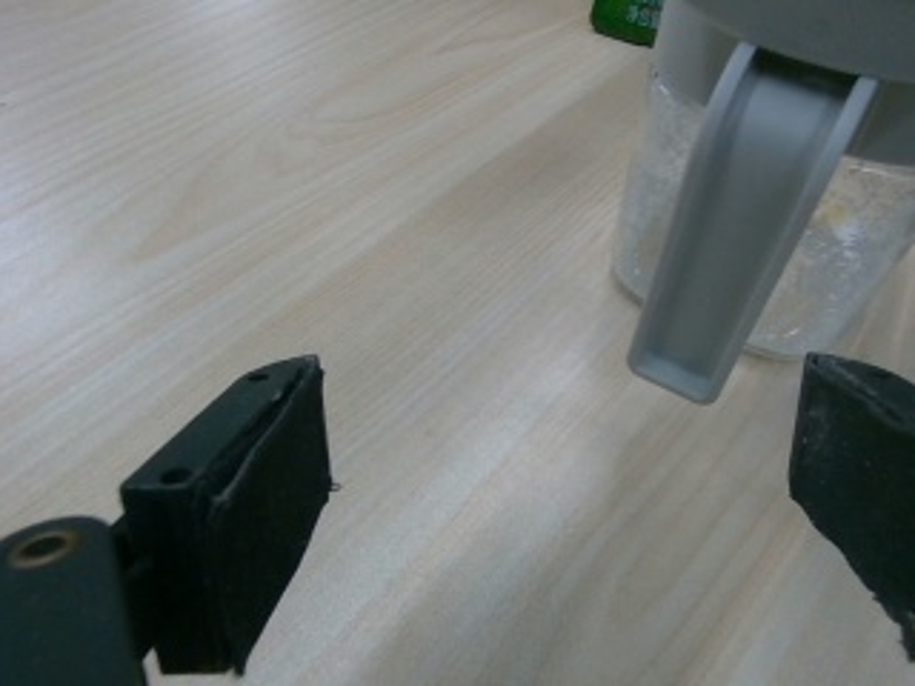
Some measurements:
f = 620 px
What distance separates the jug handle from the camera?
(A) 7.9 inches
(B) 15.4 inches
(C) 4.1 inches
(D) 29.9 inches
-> C
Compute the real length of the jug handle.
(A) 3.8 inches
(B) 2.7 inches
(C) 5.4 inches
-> B
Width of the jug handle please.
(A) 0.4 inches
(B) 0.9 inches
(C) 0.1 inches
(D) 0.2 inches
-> B
